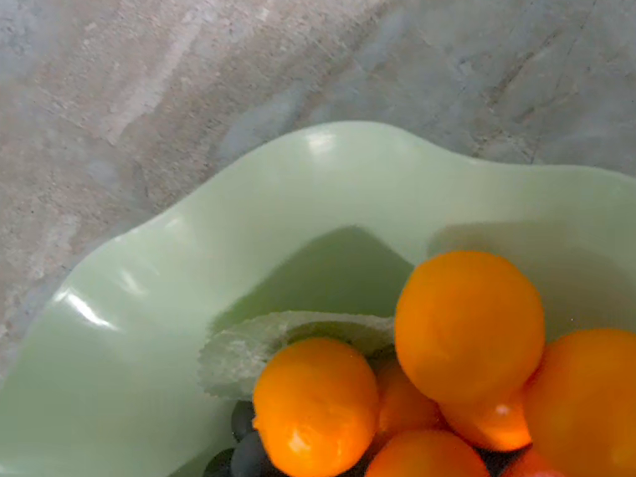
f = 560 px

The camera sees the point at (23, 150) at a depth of 9.6 in.
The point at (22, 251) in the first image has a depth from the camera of 9.5 in.
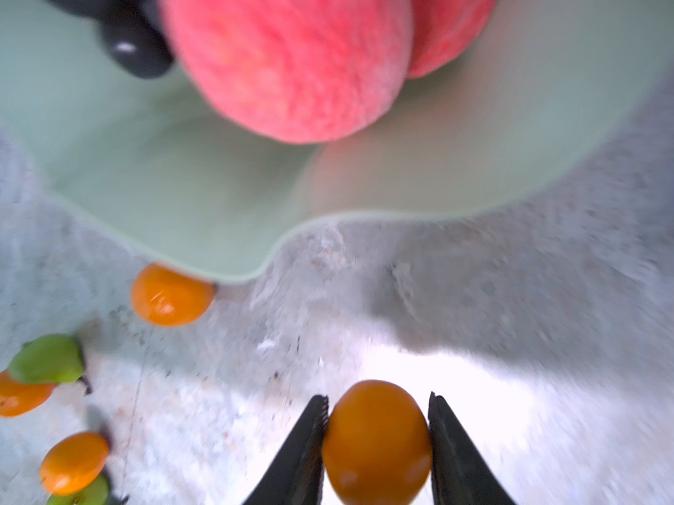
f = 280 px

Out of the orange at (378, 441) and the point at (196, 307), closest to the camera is the orange at (378, 441).
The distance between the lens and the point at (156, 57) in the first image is 8.9 in.
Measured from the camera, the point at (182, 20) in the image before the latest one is 8.8 in away.
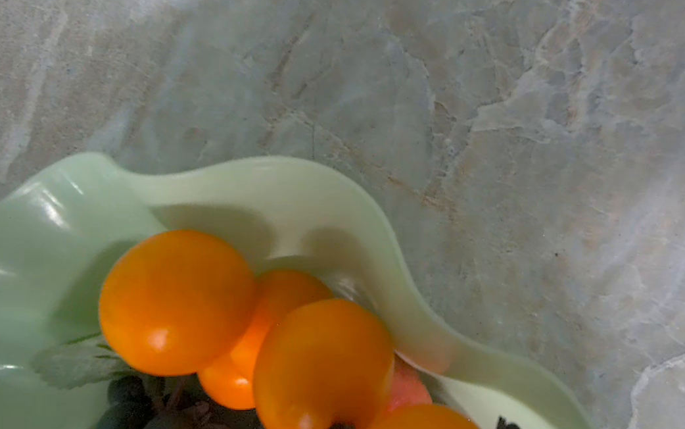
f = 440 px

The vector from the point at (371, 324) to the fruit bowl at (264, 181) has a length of 1.6 in.
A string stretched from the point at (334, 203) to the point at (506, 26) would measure 3.5 in.
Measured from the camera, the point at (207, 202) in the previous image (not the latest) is 3.4 in away.
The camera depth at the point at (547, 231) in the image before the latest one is 3.6 in.
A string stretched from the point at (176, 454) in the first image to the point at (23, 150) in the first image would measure 5.3 in.
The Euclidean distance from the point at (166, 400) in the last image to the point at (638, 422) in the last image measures 6.4 in.
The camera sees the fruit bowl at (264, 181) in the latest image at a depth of 4.3 in.
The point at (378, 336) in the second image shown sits 4.9 in from the camera.
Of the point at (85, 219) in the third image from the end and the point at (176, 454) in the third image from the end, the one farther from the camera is the point at (85, 219) in the third image from the end.
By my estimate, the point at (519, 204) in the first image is 4.5 in from the camera.
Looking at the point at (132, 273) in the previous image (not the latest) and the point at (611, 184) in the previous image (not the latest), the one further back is the point at (132, 273) in the previous image (not the latest).
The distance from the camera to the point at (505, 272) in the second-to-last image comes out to 3.9 in.
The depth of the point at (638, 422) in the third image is 5.3 in.
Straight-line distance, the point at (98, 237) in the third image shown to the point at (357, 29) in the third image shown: 4.1 in.
